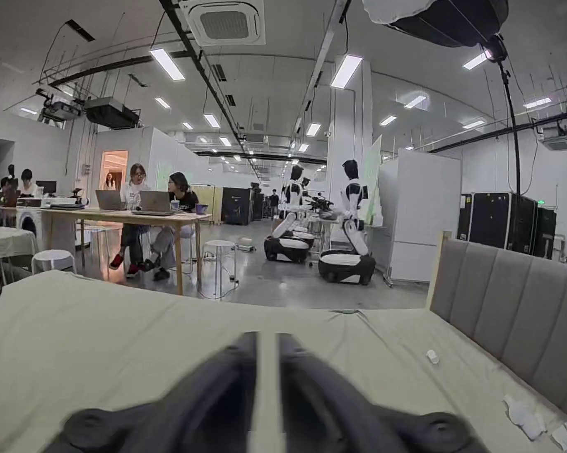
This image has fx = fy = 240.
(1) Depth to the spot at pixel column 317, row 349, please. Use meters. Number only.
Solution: 0.641
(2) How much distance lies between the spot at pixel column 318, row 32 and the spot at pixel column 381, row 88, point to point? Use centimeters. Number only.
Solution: 281.6
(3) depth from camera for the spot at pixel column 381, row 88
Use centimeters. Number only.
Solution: 591.2
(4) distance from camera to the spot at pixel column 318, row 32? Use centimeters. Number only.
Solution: 406.4
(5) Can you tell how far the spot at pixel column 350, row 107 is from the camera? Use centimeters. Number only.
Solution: 545.0
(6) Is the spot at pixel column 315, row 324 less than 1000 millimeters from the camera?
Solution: yes
